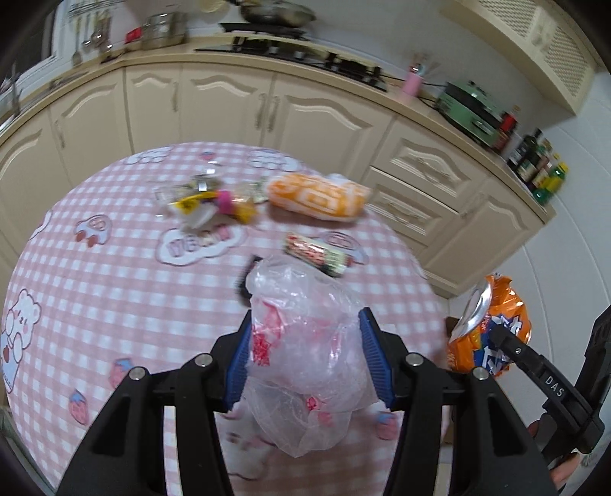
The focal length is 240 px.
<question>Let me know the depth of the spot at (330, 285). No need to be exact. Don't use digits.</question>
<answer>twelve centimetres</answer>
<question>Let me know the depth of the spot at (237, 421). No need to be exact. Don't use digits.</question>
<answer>fourteen centimetres</answer>
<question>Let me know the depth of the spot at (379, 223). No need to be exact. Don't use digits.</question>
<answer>thirty-one centimetres</answer>
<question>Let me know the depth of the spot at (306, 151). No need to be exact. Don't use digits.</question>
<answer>seventy-nine centimetres</answer>
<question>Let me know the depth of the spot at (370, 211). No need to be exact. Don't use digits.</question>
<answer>thirty-two centimetres</answer>
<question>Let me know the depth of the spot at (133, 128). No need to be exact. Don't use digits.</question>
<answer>eighty-three centimetres</answer>
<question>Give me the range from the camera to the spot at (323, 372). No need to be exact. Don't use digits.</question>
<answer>nine centimetres</answer>
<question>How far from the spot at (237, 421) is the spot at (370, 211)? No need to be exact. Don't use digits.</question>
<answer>twenty-nine centimetres</answer>
